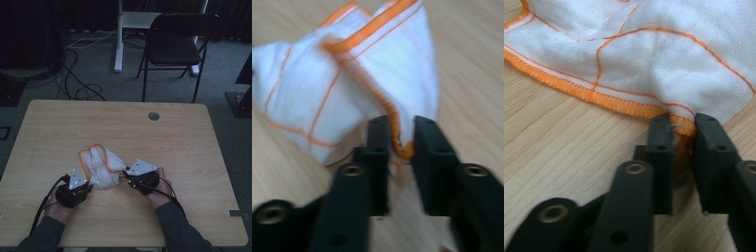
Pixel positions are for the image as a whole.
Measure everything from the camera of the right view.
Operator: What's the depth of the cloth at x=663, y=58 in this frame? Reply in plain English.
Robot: Maybe 89 millimetres.
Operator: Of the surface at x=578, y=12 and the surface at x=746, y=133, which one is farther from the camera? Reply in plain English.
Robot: The surface at x=578, y=12 is farther.
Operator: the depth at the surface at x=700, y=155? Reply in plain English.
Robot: I'd say 78 millimetres.
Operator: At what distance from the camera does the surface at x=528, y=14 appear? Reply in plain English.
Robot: 165 millimetres from the camera.
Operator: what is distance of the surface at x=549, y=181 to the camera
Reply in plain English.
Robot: About 113 millimetres.
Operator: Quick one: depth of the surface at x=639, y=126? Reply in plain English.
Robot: Maybe 114 millimetres.
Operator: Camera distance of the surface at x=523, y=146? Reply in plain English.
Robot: I'd estimate 124 millimetres.
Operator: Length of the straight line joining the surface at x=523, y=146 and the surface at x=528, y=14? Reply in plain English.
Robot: About 97 millimetres.
